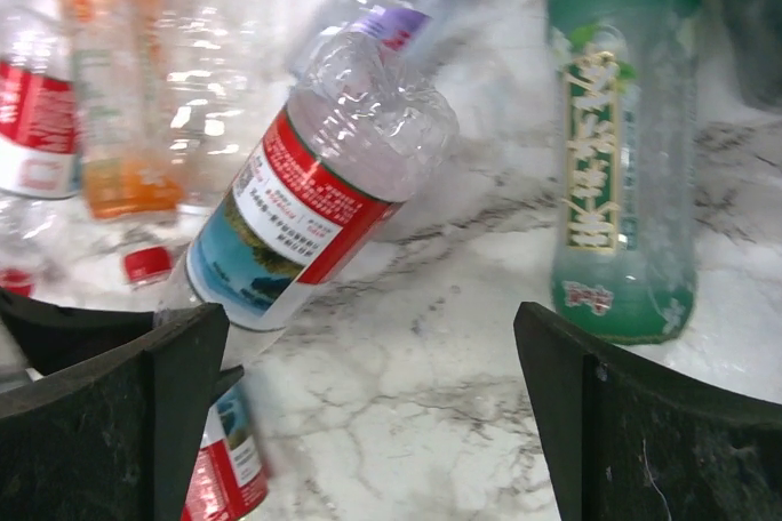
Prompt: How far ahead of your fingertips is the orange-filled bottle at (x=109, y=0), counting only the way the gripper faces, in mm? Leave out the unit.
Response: 234

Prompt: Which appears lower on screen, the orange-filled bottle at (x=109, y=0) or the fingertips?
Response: the fingertips

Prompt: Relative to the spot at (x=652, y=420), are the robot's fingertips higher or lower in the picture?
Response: higher

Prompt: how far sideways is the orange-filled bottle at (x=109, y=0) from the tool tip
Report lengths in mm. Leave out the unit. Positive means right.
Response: -165

